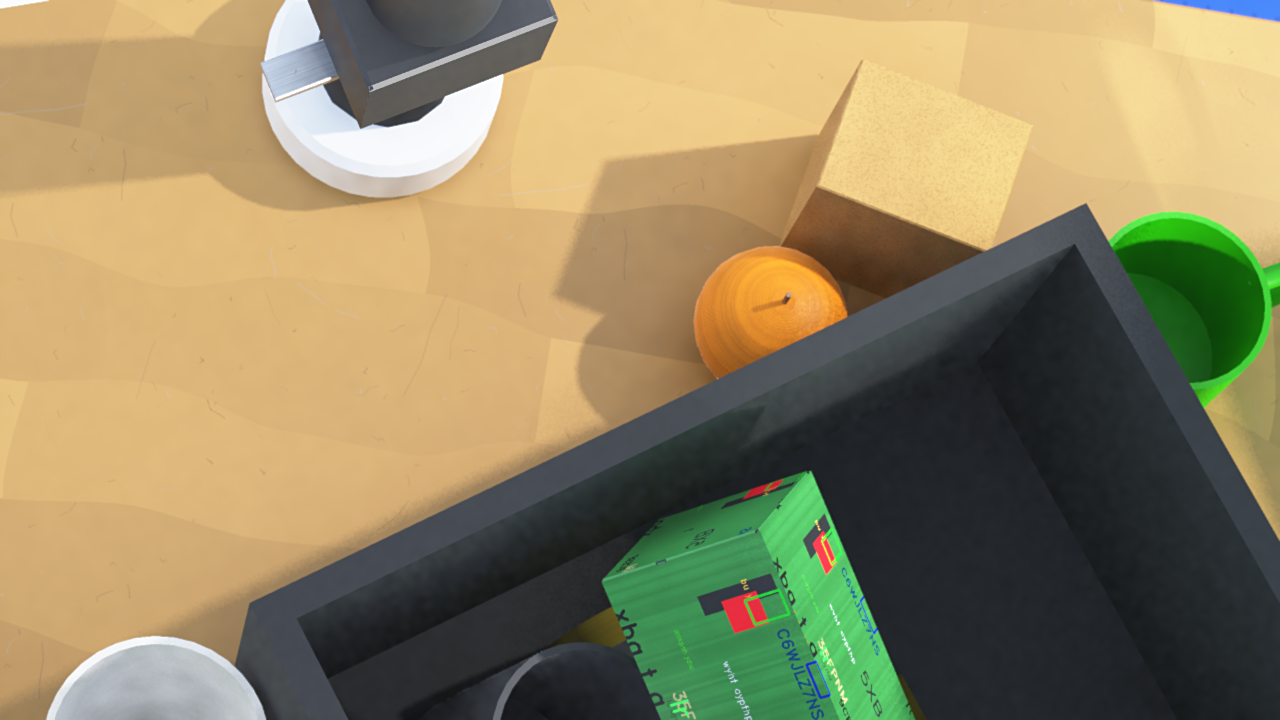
The estimated distance from the box seen at (903, 182) to the surface at (774, 54) is 0.14 meters.
The estimated distance from the surface at (116, 481) to the surface at (1079, 599) is 0.43 meters.
The estimated distance from the surface at (1269, 665) to the surface at (766, 418) is 0.23 meters.
